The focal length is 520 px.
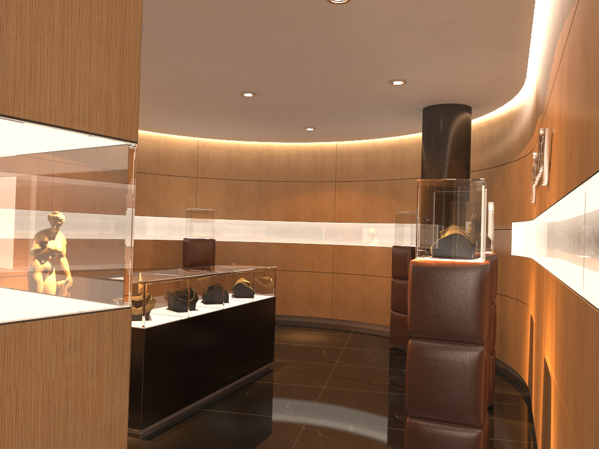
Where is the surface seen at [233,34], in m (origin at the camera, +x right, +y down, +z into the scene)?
(-0.56, -1.61, 4.41)

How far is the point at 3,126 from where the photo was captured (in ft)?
3.31

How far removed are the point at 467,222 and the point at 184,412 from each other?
121 inches

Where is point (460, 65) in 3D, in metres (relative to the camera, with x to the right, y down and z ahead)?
(1.56, -1.54, 5.03)

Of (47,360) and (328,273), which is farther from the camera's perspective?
(328,273)

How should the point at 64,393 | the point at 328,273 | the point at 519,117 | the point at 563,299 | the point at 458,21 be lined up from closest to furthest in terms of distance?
the point at 64,393 → the point at 563,299 → the point at 458,21 → the point at 519,117 → the point at 328,273

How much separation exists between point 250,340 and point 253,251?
157 inches

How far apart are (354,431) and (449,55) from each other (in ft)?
11.3

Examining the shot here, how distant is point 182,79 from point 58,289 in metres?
5.03

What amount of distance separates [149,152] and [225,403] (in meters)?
5.40

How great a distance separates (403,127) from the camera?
7980 millimetres

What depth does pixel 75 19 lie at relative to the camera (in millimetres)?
1129

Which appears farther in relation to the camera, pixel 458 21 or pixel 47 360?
pixel 458 21

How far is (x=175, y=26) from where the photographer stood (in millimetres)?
4267

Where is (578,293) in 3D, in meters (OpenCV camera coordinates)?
(1.04, 0.26, 1.93)

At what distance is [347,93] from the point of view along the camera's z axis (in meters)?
6.13

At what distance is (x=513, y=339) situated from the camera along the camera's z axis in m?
6.17

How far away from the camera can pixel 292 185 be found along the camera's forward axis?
9.68m

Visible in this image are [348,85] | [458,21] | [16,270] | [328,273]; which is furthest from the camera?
[328,273]

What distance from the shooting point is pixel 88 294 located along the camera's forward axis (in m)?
1.17

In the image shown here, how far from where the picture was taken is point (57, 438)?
1109 millimetres

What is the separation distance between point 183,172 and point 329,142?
269 cm

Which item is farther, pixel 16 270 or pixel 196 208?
pixel 196 208
